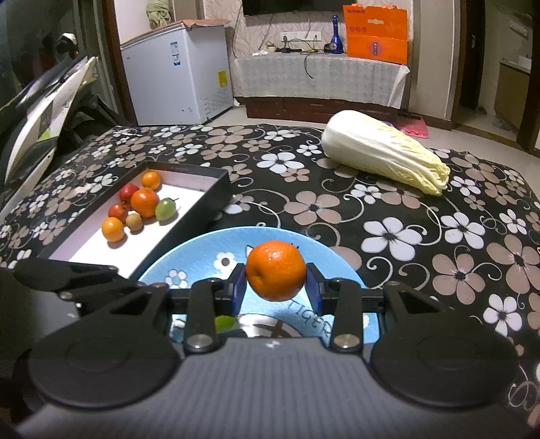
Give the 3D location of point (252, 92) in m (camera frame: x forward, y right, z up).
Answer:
(1.776, -0.164, 0.882)

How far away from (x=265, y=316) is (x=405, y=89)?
196.7 centimetres

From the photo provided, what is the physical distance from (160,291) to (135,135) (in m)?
0.686

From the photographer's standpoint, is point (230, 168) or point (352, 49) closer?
point (230, 168)

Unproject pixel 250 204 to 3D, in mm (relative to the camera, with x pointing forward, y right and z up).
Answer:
(330, -30, 5)

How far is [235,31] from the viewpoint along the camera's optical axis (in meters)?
1.829

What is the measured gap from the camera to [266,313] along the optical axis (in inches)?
7.92

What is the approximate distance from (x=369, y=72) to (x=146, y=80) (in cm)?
176.2

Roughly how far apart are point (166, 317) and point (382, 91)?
1.724 metres

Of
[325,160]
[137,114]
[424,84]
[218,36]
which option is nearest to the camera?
[325,160]

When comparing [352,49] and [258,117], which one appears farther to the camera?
[258,117]

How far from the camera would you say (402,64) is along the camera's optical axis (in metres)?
1.239

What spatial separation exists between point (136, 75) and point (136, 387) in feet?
7.859

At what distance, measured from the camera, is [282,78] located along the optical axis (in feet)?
5.292

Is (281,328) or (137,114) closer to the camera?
(281,328)

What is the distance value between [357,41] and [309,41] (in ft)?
1.837

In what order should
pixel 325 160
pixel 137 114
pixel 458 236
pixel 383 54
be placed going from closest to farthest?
1. pixel 458 236
2. pixel 325 160
3. pixel 383 54
4. pixel 137 114

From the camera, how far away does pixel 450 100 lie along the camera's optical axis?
4.958ft

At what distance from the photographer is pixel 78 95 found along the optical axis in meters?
0.906

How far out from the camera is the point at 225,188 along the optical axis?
319mm

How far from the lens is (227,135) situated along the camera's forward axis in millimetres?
529

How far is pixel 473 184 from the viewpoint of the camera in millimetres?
328

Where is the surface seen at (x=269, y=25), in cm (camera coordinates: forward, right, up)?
(171.7, -3.6, 154.1)
